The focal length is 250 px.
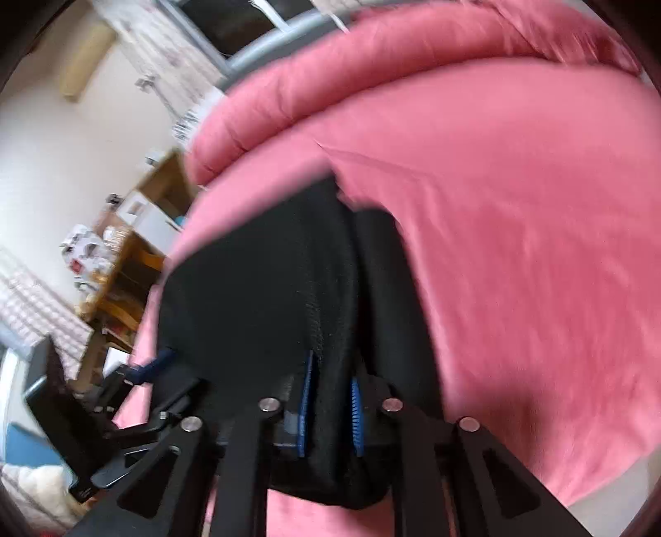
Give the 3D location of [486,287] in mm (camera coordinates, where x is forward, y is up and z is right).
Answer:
(128, 0, 92)

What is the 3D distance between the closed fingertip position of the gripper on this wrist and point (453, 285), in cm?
8.4

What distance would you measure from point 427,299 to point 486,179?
11.7 cm

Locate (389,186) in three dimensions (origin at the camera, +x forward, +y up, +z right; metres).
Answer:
(0.218, 0.093, 0.056)

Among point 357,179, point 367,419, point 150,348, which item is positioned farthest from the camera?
point 150,348

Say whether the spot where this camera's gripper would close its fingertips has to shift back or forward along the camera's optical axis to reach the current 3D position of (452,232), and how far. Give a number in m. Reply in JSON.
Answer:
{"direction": "forward", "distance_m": 0.031}

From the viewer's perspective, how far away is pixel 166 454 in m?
0.05

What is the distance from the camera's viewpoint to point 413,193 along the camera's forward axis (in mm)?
198

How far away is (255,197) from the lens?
0.37m

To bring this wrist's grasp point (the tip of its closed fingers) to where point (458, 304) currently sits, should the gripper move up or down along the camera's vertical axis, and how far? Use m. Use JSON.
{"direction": "up", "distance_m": 0.027}

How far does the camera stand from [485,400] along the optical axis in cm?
9.8

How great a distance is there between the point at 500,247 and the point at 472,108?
0.773 ft

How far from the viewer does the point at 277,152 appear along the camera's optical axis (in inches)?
18.45

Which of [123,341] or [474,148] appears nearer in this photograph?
[474,148]

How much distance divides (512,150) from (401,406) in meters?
0.24

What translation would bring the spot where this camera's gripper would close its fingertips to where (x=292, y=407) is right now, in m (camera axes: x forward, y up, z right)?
(-0.052, -0.003, -0.013)

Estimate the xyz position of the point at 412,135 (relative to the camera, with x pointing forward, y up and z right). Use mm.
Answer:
(248, 177, 97)

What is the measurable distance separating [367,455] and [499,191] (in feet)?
0.63

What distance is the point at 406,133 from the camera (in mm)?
258

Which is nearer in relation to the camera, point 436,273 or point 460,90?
point 436,273

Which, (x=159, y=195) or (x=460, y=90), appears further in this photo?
(x=159, y=195)

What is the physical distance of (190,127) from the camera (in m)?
1.46

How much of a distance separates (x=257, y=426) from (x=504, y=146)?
27.6cm

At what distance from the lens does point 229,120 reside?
0.55m

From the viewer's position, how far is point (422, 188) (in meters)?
0.20

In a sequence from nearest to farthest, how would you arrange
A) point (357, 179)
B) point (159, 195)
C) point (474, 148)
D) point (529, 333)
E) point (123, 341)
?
point (529, 333) → point (474, 148) → point (357, 179) → point (123, 341) → point (159, 195)

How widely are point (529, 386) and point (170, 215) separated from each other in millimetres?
2586
